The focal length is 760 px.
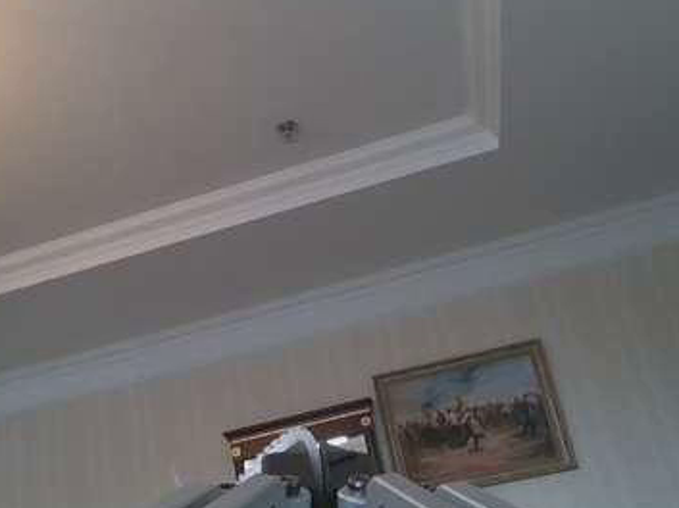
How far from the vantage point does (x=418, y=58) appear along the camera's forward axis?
2551 mm

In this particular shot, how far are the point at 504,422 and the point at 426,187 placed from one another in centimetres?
118.4

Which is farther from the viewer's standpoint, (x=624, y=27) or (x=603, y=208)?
(x=603, y=208)

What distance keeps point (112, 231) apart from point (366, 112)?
117.0 centimetres

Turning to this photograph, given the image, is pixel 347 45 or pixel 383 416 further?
pixel 383 416

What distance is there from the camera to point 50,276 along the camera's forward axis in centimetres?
310.4

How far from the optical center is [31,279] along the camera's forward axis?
3.114 m

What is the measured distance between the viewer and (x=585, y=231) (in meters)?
3.760

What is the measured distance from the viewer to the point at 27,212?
2.866 metres

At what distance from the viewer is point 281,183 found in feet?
9.885

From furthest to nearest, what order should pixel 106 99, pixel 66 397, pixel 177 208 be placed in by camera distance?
pixel 66 397 > pixel 177 208 > pixel 106 99

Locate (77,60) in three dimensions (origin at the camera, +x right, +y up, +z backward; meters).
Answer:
(-0.775, 0.574, -2.195)

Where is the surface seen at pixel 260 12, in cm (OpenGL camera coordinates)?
(-23.0, 69.4, -218.8)

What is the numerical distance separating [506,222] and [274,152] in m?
1.281

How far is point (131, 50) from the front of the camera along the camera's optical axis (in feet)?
7.239

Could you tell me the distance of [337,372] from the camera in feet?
12.273

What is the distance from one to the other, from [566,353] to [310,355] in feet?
3.997

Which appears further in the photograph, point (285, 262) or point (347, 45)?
point (285, 262)

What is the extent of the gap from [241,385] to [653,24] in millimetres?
2435

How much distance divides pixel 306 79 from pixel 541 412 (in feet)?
6.288

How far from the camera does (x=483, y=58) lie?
2.521 meters

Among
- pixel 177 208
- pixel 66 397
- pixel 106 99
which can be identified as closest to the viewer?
pixel 106 99

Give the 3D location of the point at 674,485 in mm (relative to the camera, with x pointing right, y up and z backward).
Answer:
(1419, -990, -3271)
